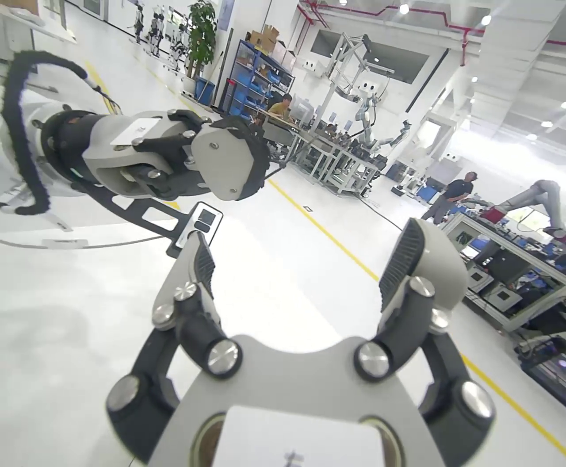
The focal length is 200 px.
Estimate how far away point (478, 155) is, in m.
5.556
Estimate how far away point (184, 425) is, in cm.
4.5
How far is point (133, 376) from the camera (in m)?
0.056
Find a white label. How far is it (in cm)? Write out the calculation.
Location: (256, 437)
Edge pixels: (220, 436), (380, 436)
Apparent span = 380 − 220 = 160 px
Real span ≈ 3.3 cm
Distance from the camera = focal length × real span ÷ apparent span = 200 × 3.3 ÷ 160 = 4.1 cm
